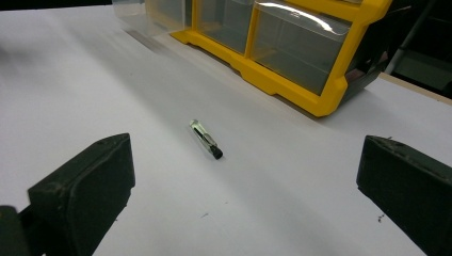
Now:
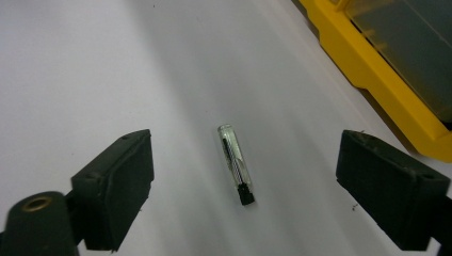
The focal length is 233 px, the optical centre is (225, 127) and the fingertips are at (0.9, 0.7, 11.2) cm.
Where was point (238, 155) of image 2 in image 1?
[205, 131]
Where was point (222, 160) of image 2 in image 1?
[196, 139]
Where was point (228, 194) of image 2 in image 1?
[204, 156]
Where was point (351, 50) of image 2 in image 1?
[261, 75]
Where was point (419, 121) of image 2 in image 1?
[306, 96]
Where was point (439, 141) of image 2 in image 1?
[319, 102]
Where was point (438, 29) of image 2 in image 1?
[304, 59]
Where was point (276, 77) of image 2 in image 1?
[220, 97]
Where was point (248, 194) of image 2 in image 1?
[218, 150]
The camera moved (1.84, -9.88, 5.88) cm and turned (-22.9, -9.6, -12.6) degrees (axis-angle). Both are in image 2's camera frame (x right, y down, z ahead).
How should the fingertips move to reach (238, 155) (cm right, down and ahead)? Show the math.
In image 1: (205, 131)
Lens distortion: small
Corrected for the turn = (205, 131) rotated by (22.9, 9.6, 12.6) degrees = (255, 33)
Disparity in y = 33 - 155 = -122 px
Pixels from centre = 33 - 127 = -94 px
Depth = (focal length × move down - pixels from centre × move ahead) / disparity = (233 × (-9.88) - (-94) × 5.88) / (-122) = (-2302.04 - (-552.72)) / (-122) = -1749.32 / (-122) = 14.3 cm
Right of the camera = (x - centre x) × depth / focal length = (238 - 225) × 14.3 / 233 = 0.8 cm
Down from the camera = (y - centre y) × depth / focal length = (155 - 127) × 14.3 / 233 = 1.7 cm
From the fingertips = (right, down, depth) - fingertips = (0.8, 1.7, 14.3) - (0.9, 0.7, 11.2) = (-0.1, 1.0, 3.1) cm
Would the fingertips close on that exact spot? no
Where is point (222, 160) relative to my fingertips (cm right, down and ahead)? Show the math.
In image 1: (196, 139)
Lens distortion: small
Corrected for the turn = (196, 139) rotated by (22.9, 9.6, 12.6) degrees = (244, 40)
Disparity in y = 40 - 160 = -120 px
Pixels from centre = 40 - 127 = -87 px
Depth = (focal length × move down - pixels from centre × move ahead) / disparity = (233 × (-9.88) - (-87) × 5.88) / (-120) = (-2302.04 - (-511.56)) / (-120) = -1790.48 / (-120) = 14.9 cm
Right of the camera = (x - centre x) × depth / focal length = (222 - 225) × 14.9 / 233 = -0.2 cm
Down from the camera = (y - centre y) × depth / focal length = (160 - 127) × 14.9 / 233 = 2.1 cm
From the fingertips = (right, down, depth) - fingertips = (-0.2, 2.1, 14.9) - (0.9, 0.7, 11.2) = (-1.1, 1.4, 3.7) cm
Would the fingertips close on that exact spot? no
